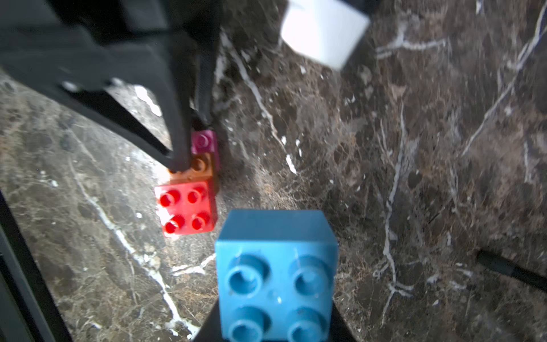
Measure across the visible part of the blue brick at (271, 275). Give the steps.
Actual size ≈ 3.2 cm
Opposite edges: (217, 275), (334, 275)
Size in the image = 334 - 217 = 117 px
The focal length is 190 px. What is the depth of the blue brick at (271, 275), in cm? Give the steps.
Distance = focal length · actual size / size in the image = 190 · 3.2 / 117 = 5.2 cm
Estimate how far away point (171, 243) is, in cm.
18.3
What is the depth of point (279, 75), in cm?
17.0
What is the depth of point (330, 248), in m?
0.051
